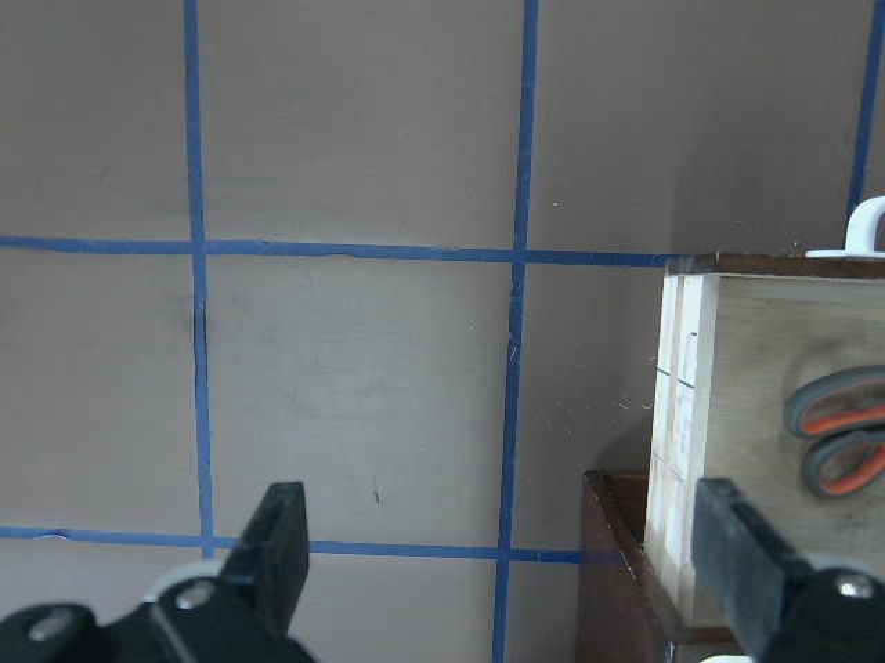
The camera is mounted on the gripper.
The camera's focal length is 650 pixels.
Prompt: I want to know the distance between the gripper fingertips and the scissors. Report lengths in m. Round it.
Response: About 0.29m from the scissors.

